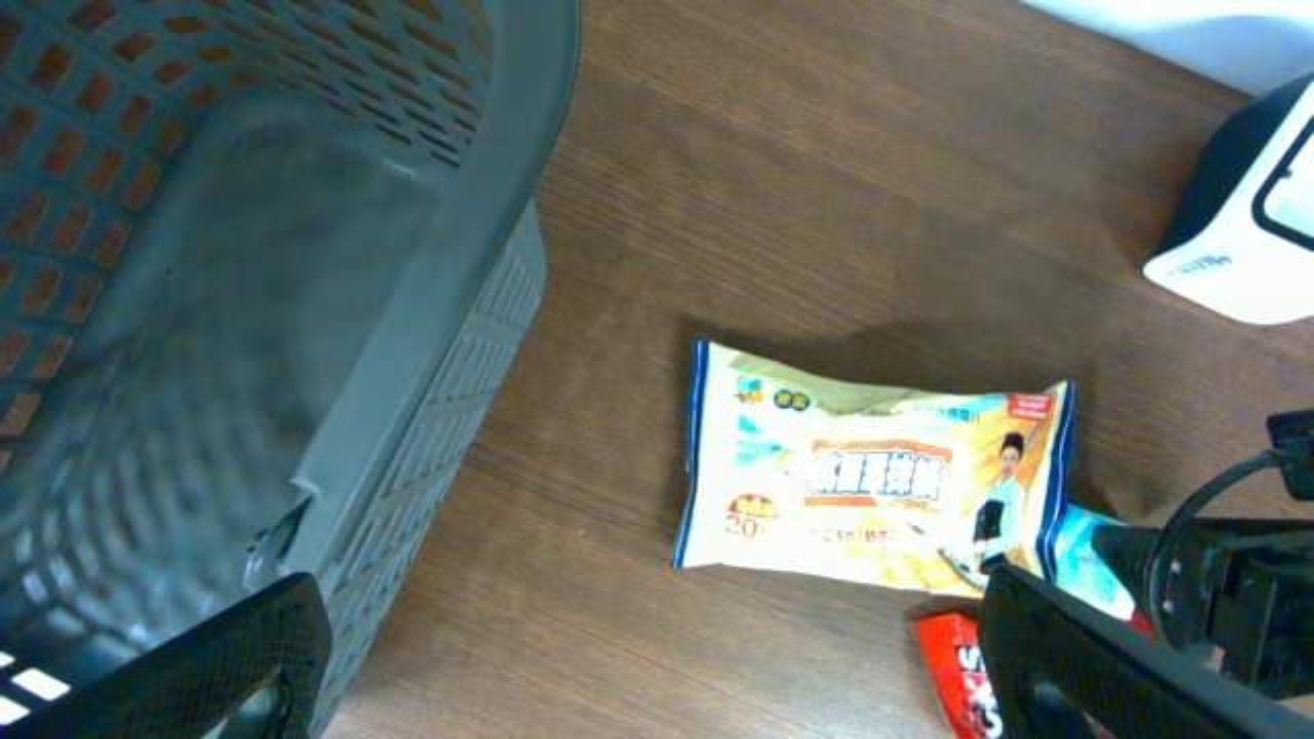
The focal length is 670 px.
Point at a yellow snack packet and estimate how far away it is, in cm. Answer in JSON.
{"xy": [869, 483], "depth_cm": 39.1}
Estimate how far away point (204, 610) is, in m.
0.392
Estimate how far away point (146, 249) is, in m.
0.393
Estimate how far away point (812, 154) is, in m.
0.429
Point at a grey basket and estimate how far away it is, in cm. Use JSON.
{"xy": [267, 319], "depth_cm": 40.0}
